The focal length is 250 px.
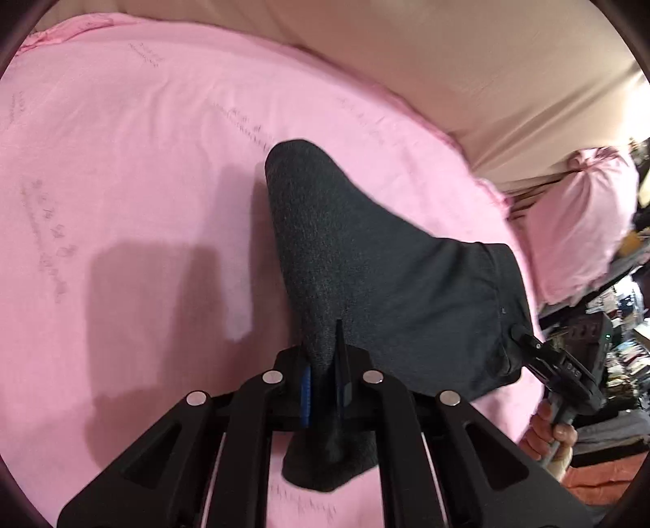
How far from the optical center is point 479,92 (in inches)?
12.53

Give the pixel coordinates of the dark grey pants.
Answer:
(378, 268)

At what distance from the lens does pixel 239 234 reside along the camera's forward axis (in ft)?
0.563

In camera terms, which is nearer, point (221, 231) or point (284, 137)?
point (221, 231)

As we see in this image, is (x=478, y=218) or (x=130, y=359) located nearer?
(x=130, y=359)

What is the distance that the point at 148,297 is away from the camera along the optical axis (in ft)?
0.399

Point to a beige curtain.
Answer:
(446, 53)

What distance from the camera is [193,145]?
176 mm

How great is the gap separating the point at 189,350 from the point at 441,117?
0.574 meters

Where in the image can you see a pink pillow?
[584,219]

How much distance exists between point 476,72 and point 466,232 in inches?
11.51

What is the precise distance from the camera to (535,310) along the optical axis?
556 mm

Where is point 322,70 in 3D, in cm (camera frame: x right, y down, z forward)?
(-0.4, -32.7, 33.5)

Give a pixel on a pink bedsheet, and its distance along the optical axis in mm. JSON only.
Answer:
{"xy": [122, 162], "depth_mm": 136}

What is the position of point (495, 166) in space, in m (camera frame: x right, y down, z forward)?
(0.444, -0.252, 0.508)

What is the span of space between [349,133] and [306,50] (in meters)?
0.187

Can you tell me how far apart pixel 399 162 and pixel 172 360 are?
372mm

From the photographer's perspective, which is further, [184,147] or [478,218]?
[478,218]

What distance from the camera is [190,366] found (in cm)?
12.1

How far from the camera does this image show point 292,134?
0.246m

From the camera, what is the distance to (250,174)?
0.197 meters
